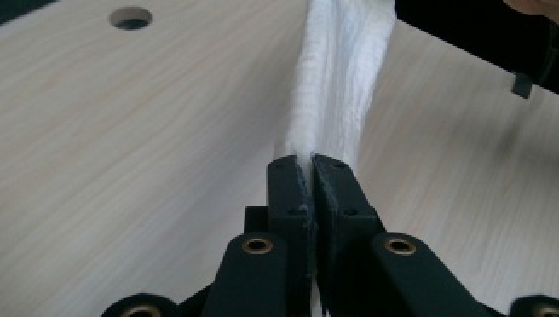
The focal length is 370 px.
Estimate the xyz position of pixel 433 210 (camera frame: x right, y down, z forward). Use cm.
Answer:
(14.0, 4.7, 33.6)

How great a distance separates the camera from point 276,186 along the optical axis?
0.093m

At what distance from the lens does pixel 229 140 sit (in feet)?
1.145

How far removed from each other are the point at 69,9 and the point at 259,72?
0.242m

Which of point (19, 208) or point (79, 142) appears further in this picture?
point (79, 142)

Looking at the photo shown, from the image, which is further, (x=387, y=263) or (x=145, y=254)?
(x=145, y=254)

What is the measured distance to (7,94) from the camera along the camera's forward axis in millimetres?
343

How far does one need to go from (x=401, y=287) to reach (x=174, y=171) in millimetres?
282

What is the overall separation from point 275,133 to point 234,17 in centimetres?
19.3

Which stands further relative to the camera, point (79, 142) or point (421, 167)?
point (421, 167)

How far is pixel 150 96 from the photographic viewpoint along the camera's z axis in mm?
369

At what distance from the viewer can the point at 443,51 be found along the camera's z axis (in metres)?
0.488

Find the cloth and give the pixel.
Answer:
(338, 70)

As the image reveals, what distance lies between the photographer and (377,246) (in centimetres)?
7.3

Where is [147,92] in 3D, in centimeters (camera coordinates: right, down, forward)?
(-13.3, -6.6, 37.0)

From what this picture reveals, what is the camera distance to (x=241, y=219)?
302mm

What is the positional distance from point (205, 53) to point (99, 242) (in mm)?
239

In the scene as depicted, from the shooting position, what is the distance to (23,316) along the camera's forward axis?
238 millimetres
